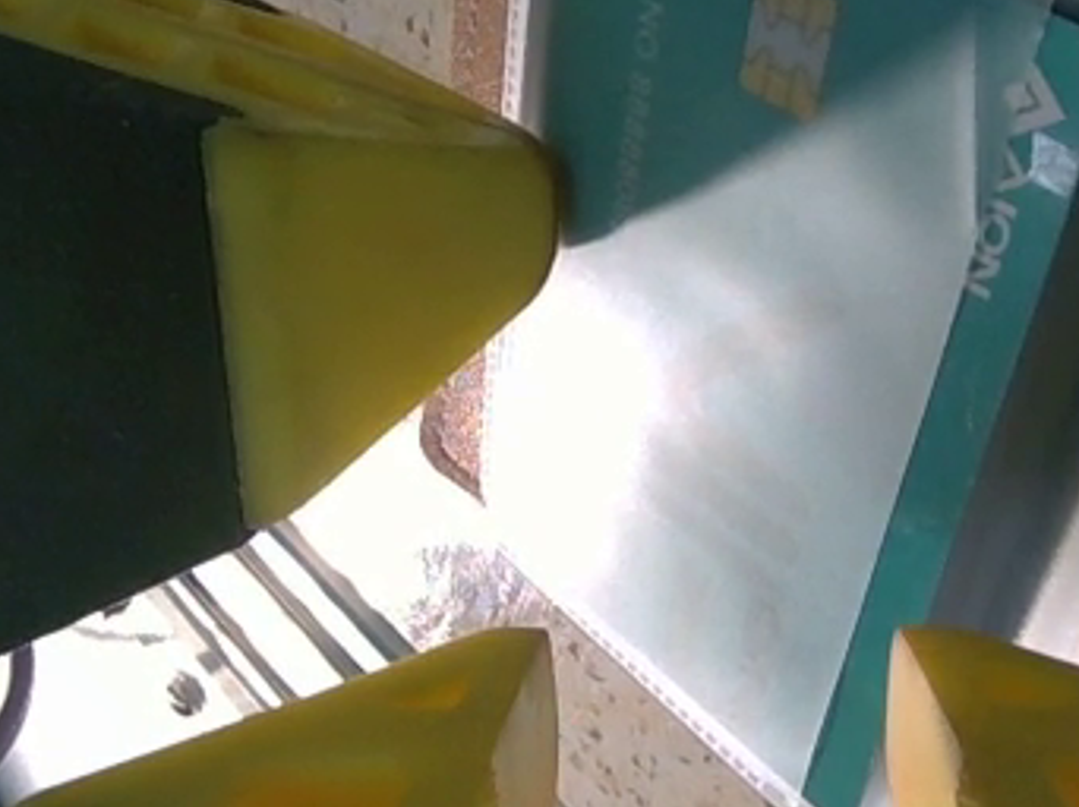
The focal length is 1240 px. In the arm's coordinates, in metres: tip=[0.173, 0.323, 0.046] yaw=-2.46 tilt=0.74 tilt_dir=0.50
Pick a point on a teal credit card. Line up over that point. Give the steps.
Teal credit card: at (818, 133)
Going straight down, the gripper lands at: (883, 565)
Error right in the picture ≈ -0.007 m
Error up in the picture ≈ 0.038 m
Picture right, in the arm's axes = (cos(yaw), sin(yaw)) = (cos(-2.46), sin(-2.46)) = (-0.777, -0.630)
Picture up, in the arm's axes = (-sin(yaw), cos(yaw)) = (0.630, -0.777)
Move = error right × picture right + error up × picture up = -0.007 × (-0.777, -0.630) + 0.038 × (0.630, -0.777) = (0.029, -0.025) m
Goal = tip + move = (0.173, 0.323) + (0.029, -0.025) = (0.202, 0.298) m
Distance to move = √(0.029² + (-0.025)²) = 0.038 m
Lined up to begin with (within 0.02 m)? 0.038 ≥ 0.02, so no
